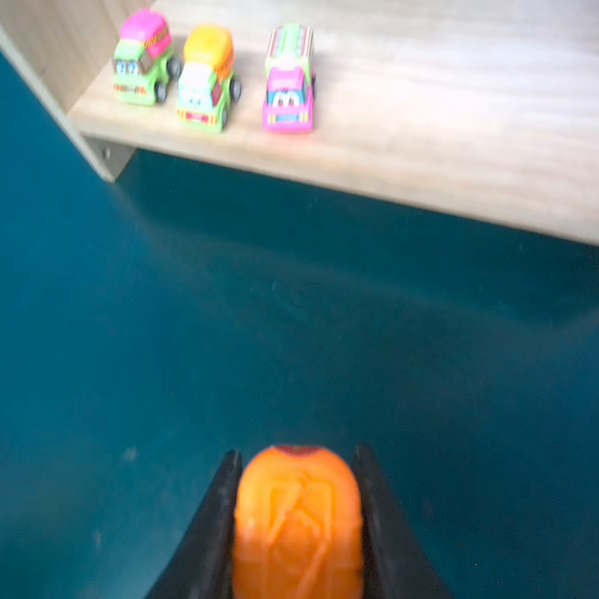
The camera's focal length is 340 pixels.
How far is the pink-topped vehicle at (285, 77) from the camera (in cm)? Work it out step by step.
Actual size ≈ 2.7 cm
Opposite edges: (267, 77), (314, 79)
Size in the image = √((314 − 267)² + (79 − 77)²) = 47 px
Depth = focal length × actual size ÷ size in the image = 340 × 2.7 ÷ 47 = 19.5 cm
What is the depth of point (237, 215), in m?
0.266
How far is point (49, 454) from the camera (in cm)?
20.2
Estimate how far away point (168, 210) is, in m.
0.274
